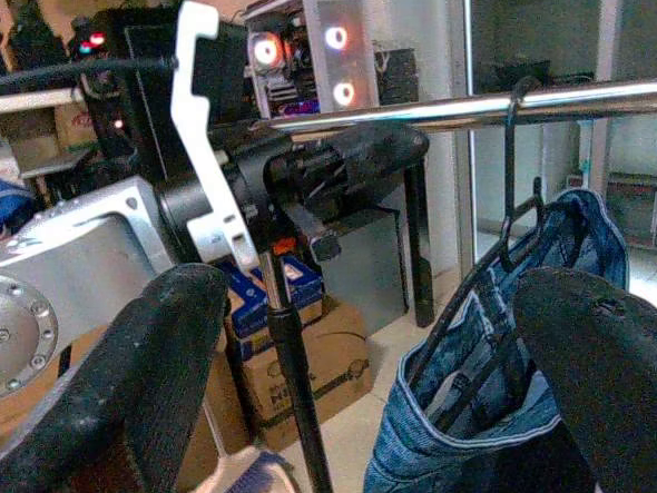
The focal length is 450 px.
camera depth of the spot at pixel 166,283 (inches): 3.4
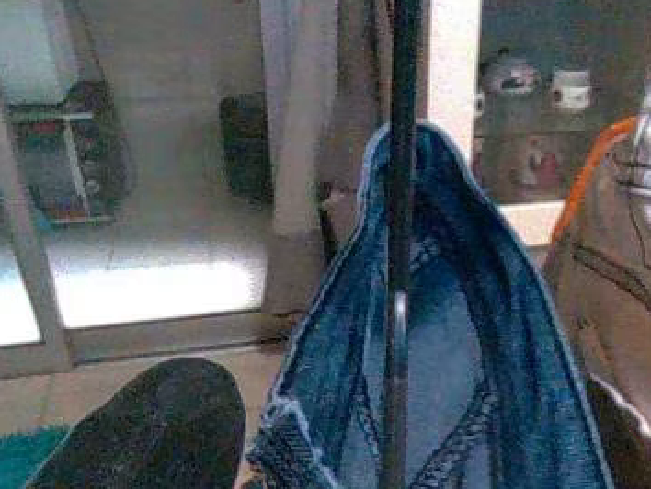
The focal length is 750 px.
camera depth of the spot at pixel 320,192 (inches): 45.0
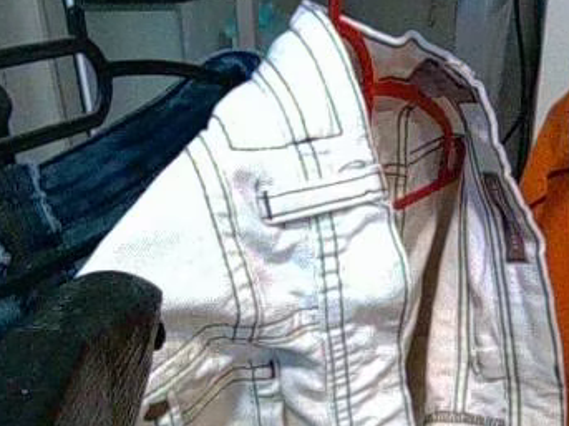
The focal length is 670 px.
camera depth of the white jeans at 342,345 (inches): 9.5
